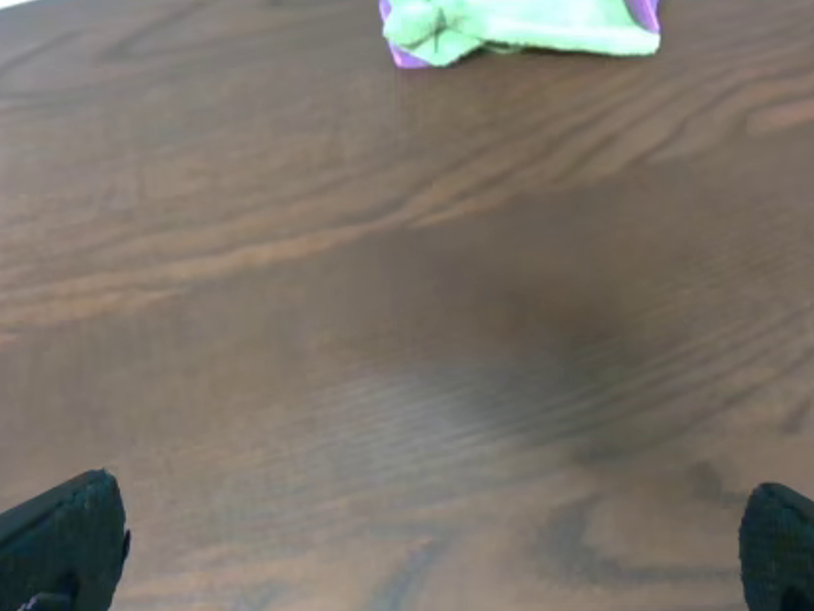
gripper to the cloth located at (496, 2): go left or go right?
right
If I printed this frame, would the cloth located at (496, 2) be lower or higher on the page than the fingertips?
higher
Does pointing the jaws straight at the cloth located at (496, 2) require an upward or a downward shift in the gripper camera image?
up
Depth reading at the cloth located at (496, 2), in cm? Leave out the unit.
41.1
